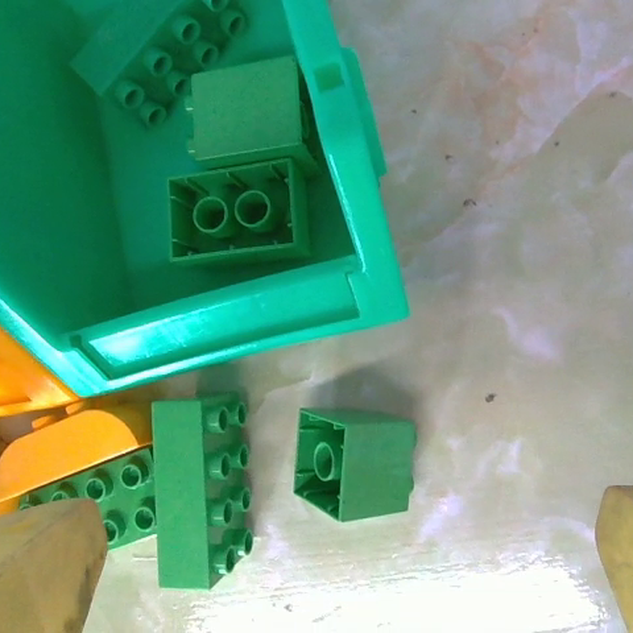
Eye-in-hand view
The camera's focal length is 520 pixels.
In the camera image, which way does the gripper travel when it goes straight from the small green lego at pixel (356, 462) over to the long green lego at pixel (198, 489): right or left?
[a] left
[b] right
a
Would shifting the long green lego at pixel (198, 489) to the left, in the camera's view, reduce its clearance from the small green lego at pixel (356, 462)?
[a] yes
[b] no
b
